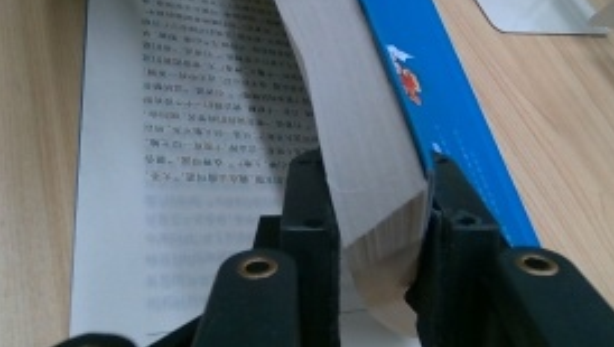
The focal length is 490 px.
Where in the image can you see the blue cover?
(415,74)

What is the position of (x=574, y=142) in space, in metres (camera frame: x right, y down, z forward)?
(0.162, -0.019, 0.287)

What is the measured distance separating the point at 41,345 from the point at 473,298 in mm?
126

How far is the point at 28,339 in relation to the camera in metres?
0.14

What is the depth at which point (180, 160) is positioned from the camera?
19.0 cm

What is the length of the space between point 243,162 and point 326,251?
0.13 m

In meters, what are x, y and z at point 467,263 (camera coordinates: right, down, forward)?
(0.026, 0.014, 0.078)

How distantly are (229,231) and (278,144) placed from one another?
4.7cm

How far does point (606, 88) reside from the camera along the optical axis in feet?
1.09

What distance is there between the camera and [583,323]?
0.06 m

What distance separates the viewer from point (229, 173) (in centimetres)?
19.5

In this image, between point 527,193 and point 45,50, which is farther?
point 527,193

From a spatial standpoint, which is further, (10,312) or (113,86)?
(113,86)

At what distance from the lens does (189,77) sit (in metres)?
0.21

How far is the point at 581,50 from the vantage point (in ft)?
1.15

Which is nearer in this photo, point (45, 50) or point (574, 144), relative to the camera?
point (45, 50)

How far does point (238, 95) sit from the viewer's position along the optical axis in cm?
21.6

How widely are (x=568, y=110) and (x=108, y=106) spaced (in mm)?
268
